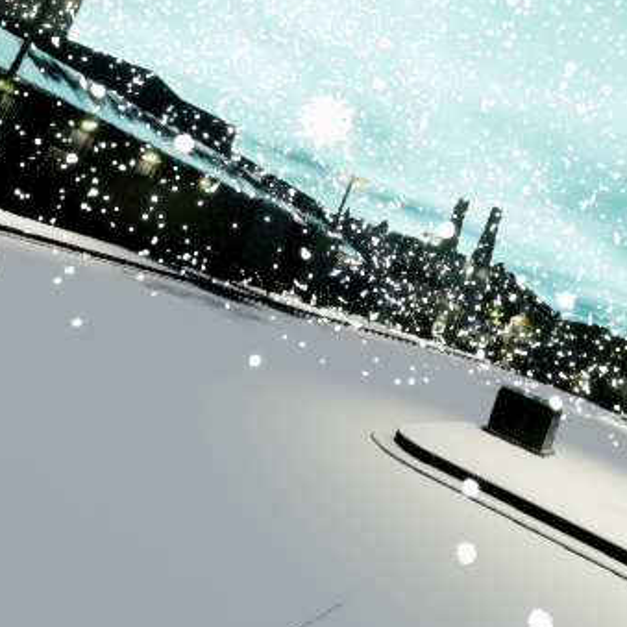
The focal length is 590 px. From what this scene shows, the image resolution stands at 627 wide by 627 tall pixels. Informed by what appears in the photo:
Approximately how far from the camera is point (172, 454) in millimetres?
6658

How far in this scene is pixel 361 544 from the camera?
6.01 meters

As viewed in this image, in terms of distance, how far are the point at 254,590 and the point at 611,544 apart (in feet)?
19.2

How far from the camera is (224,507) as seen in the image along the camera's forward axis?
578cm

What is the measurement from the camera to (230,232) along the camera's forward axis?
27079 millimetres

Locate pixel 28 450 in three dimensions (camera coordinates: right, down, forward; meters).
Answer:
(-2.28, 1.05, 5.63)

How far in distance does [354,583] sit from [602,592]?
11.8ft

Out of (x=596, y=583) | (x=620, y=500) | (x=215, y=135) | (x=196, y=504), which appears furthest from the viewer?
(x=215, y=135)

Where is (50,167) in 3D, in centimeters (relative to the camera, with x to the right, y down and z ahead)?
(-1426, -841, 3454)

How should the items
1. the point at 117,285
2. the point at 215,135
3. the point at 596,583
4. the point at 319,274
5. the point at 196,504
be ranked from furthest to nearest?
1. the point at 215,135
2. the point at 319,274
3. the point at 117,285
4. the point at 596,583
5. the point at 196,504

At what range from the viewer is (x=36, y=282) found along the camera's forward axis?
13827 millimetres

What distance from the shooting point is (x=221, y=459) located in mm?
6981

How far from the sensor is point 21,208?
35143 mm

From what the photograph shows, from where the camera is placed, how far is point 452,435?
11.9 meters

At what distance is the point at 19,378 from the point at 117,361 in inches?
89.4

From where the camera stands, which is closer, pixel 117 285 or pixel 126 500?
pixel 126 500

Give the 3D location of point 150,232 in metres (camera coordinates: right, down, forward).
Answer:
(-7.54, -4.14, 29.63)

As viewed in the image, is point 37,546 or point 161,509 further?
point 161,509

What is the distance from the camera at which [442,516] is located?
25.2ft

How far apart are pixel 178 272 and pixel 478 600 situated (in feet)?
78.0

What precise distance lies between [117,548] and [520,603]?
370cm

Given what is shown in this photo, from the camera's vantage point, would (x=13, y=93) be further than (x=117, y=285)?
Yes

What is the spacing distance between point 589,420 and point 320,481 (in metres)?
28.9
